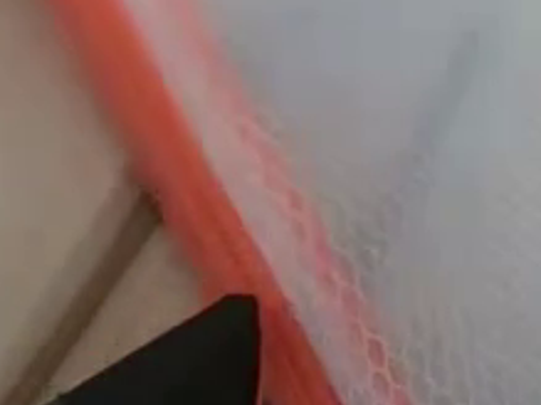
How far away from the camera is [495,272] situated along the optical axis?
0.425ft

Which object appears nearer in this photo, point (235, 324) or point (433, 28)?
point (235, 324)

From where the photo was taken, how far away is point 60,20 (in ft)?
0.431

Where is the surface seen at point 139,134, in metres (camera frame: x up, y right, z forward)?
(0.010, -0.019, 0.126)

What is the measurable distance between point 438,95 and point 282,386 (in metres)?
0.058

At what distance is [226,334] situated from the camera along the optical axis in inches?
3.58

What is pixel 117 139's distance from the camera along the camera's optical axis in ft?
0.414

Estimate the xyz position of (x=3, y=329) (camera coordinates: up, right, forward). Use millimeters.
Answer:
(-17, -36, 116)

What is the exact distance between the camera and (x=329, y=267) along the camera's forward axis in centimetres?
12.4

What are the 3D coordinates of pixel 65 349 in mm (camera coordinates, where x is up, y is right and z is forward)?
(-20, -28, 117)

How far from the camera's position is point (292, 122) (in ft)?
0.433

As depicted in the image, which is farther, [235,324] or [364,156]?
[364,156]

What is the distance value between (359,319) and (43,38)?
65 millimetres

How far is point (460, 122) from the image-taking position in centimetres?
13.8

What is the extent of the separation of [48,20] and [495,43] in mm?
78

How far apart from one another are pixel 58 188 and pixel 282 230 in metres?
0.033

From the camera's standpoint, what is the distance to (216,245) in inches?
4.78

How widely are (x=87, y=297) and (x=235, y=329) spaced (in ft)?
0.110

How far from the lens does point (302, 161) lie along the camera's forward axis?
130 mm

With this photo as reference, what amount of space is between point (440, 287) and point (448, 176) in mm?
20
